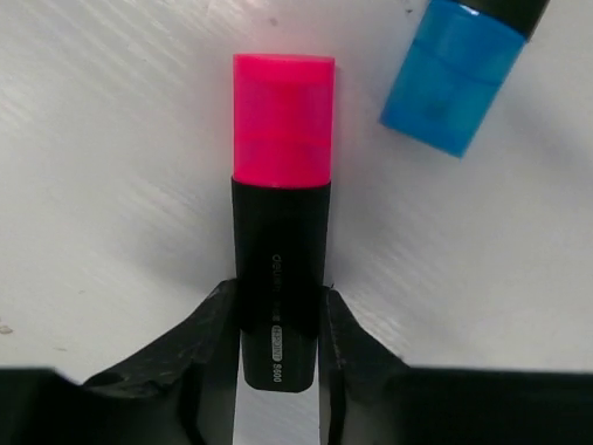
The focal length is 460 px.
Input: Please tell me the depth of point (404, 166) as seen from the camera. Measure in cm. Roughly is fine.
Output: 14 centimetres
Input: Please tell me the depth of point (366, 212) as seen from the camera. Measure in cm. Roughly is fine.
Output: 14 centimetres
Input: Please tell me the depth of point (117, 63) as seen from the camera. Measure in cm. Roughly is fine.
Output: 12 centimetres
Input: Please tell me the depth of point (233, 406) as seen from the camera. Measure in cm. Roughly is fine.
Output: 11 centimetres
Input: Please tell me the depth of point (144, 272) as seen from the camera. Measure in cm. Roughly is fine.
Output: 15 centimetres
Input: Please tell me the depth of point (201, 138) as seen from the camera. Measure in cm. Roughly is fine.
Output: 13 centimetres
